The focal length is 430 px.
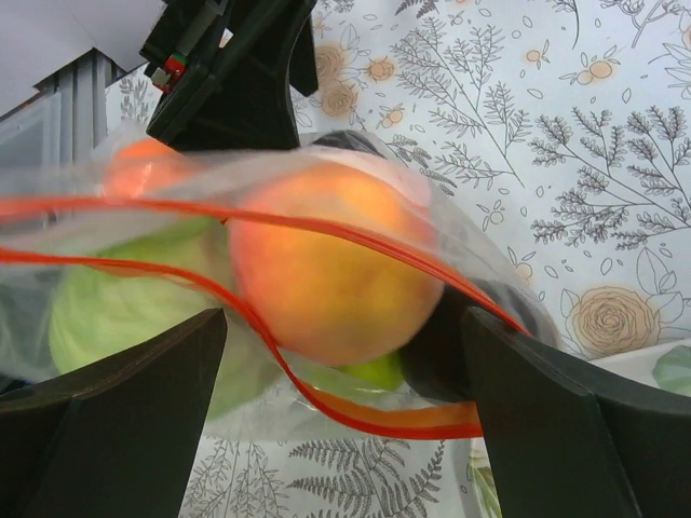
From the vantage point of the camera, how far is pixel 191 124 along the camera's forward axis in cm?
19.3

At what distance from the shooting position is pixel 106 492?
0.077 m

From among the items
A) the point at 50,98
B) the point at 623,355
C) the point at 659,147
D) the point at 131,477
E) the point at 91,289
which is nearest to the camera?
the point at 131,477

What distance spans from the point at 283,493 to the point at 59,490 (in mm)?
220

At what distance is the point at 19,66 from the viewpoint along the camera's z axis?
1.517 feet

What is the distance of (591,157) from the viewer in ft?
0.815

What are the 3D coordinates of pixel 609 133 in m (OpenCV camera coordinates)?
(0.156, -0.077, 0.248)

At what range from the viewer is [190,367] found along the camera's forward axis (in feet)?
0.384

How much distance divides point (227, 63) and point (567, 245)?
200mm

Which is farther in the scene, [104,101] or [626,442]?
[104,101]

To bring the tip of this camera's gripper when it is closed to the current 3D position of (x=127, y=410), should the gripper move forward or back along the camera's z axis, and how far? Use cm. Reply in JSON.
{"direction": "back", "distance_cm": 6.5}

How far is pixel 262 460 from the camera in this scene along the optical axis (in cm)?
26.9

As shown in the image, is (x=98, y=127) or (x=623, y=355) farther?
(x=98, y=127)

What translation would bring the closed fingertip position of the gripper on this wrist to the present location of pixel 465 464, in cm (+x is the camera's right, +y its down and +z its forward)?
(6.6, 9.0, 7.9)

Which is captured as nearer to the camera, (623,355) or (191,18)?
(191,18)

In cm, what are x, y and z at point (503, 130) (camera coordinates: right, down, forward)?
(10.2, -8.6, 27.3)

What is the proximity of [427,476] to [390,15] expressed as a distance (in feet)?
1.084

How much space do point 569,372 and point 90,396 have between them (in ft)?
0.301

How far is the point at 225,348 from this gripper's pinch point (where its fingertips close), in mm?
48

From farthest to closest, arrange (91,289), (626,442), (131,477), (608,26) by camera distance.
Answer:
(608,26) → (91,289) → (131,477) → (626,442)

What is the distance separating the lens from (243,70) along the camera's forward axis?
174mm

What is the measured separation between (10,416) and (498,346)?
10.3 cm

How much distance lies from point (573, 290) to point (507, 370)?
0.153 m

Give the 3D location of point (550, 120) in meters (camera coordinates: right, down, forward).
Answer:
(0.128, -0.090, 0.263)

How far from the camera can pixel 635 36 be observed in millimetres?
259

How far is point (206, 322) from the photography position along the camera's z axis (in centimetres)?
13.0

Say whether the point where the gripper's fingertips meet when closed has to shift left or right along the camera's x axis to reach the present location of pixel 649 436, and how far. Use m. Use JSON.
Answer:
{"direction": "right", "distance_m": 0.042}
